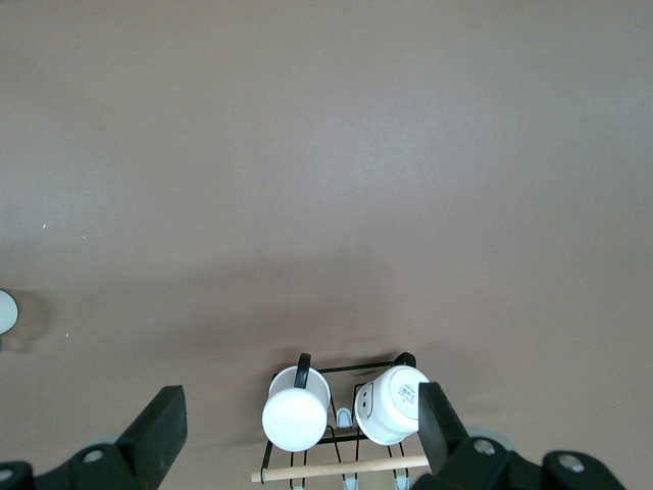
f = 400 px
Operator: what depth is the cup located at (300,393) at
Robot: 520 mm
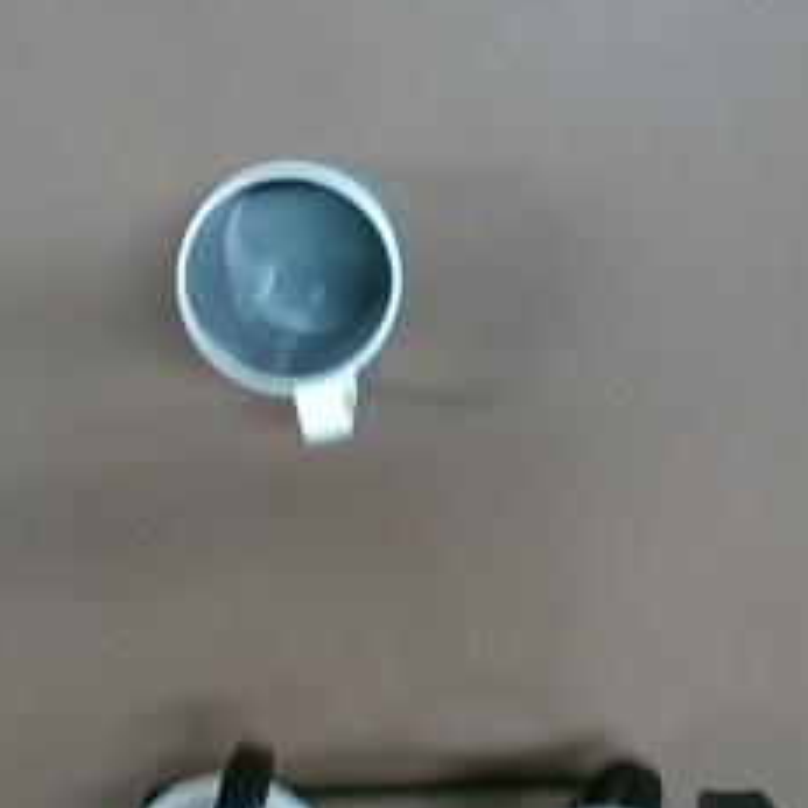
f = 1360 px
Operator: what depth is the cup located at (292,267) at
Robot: 577 mm
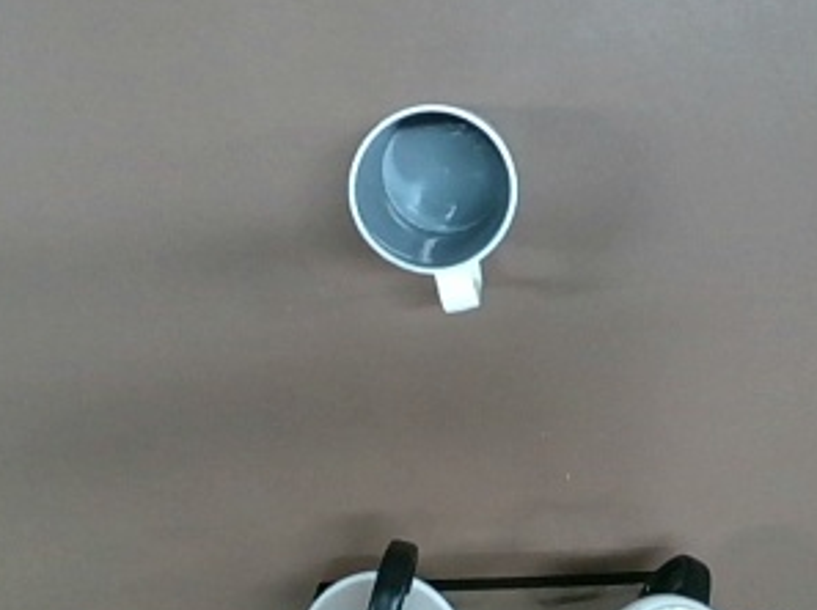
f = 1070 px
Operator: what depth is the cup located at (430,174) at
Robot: 600 mm
